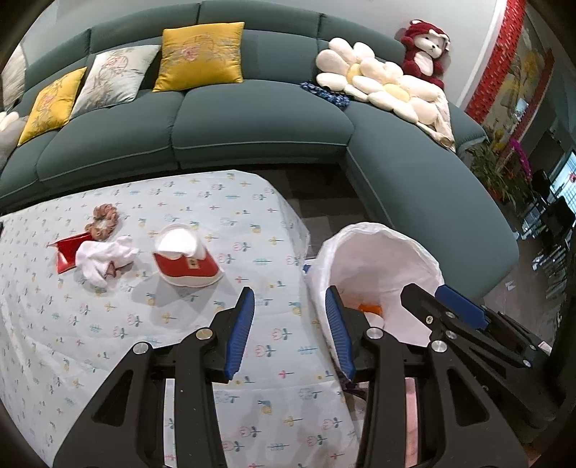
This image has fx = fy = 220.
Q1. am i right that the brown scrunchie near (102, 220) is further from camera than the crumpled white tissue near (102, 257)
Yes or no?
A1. Yes.

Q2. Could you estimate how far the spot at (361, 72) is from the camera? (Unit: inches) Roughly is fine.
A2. It's 39 inches away.

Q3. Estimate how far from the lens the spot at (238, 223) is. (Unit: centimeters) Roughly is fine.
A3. Close to 34 centimeters.

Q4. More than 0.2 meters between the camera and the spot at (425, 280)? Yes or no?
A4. Yes.

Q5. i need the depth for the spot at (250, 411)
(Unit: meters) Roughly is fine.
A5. Close to 0.19 meters.

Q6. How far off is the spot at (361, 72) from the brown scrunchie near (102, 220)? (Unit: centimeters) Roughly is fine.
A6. Best guess: 139 centimeters.

